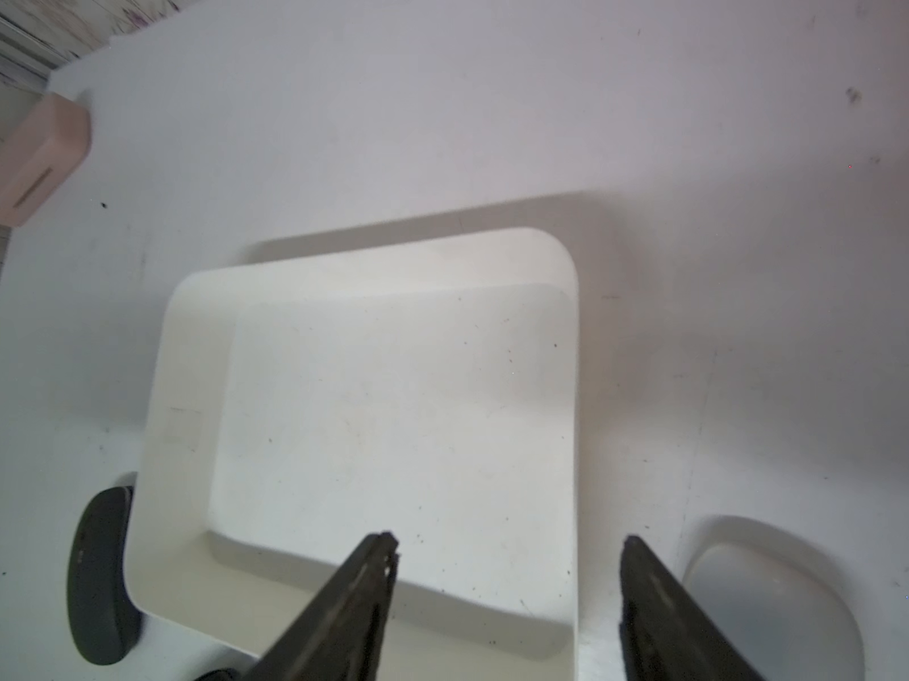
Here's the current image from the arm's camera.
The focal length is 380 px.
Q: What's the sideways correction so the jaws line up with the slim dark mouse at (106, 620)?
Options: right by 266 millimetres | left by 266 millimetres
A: left by 266 millimetres
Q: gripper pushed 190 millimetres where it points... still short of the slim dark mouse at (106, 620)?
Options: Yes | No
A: No
